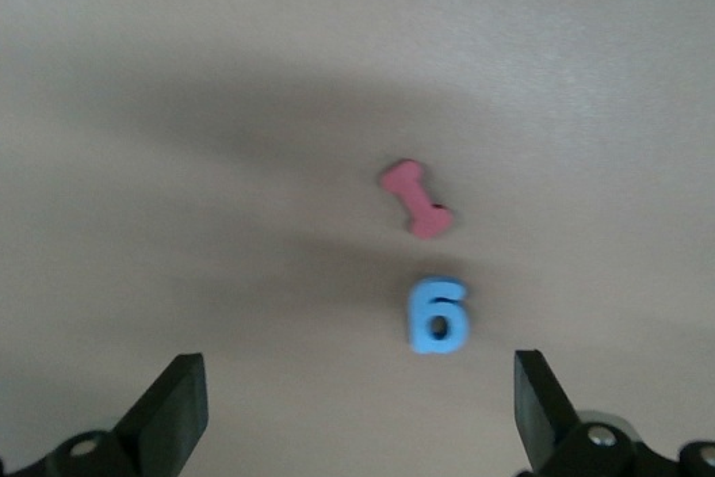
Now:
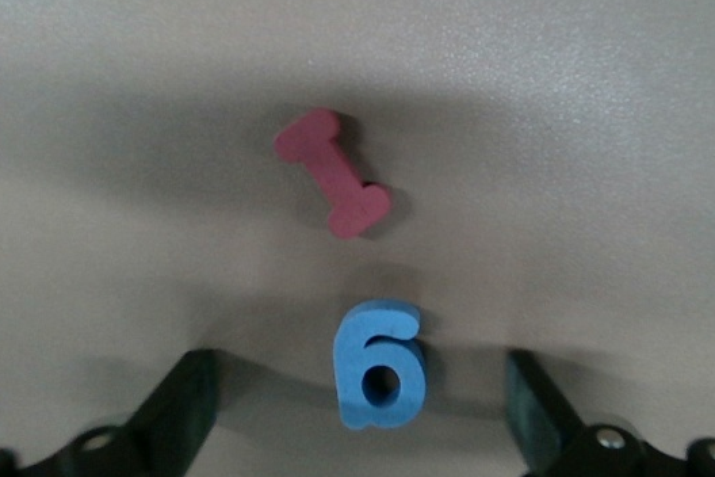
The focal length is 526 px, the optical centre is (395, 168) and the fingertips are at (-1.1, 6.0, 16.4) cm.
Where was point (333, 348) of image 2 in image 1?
[406, 302]
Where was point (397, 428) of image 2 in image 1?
[450, 352]
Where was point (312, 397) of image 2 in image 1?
[390, 328]
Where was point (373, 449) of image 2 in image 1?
[430, 366]
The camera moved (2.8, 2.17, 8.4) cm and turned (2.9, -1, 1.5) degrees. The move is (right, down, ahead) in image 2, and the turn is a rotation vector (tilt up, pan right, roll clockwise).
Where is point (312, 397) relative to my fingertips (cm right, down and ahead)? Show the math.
In image 1: (390, 328)
Lens distortion: small
Corrected for the turn = (390, 328) rotated by (-2.9, 1, -1.5) degrees = (404, 358)
Parallax in x = 404 − 312 = 92 px
Pixels from centre = 404 − 395 = 9 px
Depth = (focal length × move right − pixels from centre × move ahead) ÷ parallax = (526 × 2.8 − 9 × 8.4) ÷ 92 = (1472.8 − 75.6) ÷ 92 = 1397.2 ÷ 92 = 15.2 cm
Right of the camera = (x − centre x) × depth ÷ focal length = (312 − 395) × 15.2 ÷ 526 = -2.4 cm
Down from the camera = (y − centre y) × depth ÷ focal length = (397 − 168) × 15.2 ÷ 526 = 6.6 cm
From the fingertips = (right, down, depth) − fingertips = (-2.4, 6.6, 15.2) − (-1.1, 6.0, 16.4) = (-1.3, 0.6, -1.2) cm
If I closed now, would that point be between the fingertips? yes
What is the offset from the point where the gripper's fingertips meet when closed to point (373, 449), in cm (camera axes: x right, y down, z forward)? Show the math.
In image 1: (430, 366)
Lens distortion: small
Corrected for the turn = (430, 366) rotated by (-2.9, 1, -1.5) degrees = (446, 396)
Parallax in x = 446 − 373 = 73 px
Pixels from centre = 446 − 395 = 51 px
Depth = (focal length × move right − pixels from centre × move ahead) ÷ parallax = (526 × 2.8 − 51 × 8.4) ÷ 73 = (1472.8 − 428.4) ÷ 73 = 1044.4 ÷ 73 = 14.3 cm
Right of the camera = (x − centre x) × depth ÷ focal length = (373 − 395) × 14.3 ÷ 526 = -0.6 cm
Down from the camera = (y − centre y) × depth ÷ focal length = (449 − 168) × 14.3 ÷ 526 = 7.6 cm
From the fingertips = (right, down, depth) − fingertips = (-0.6, 7.6, 14.3) − (-1.1, 6.0, 16.4) = (0.5, 1.6, -2.1) cm
If I closed now, would that point be between the fingertips? maybe
